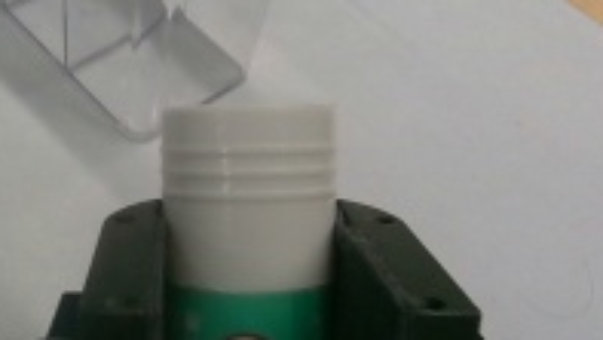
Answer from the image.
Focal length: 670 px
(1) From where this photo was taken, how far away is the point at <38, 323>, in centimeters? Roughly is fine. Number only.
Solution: 19
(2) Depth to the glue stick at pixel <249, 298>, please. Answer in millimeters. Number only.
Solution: 83
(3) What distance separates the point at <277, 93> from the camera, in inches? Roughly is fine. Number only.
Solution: 11
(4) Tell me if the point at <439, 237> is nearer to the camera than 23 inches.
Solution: yep
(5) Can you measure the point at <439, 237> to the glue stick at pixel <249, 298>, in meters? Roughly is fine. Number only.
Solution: 0.18
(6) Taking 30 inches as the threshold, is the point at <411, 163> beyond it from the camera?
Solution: nope
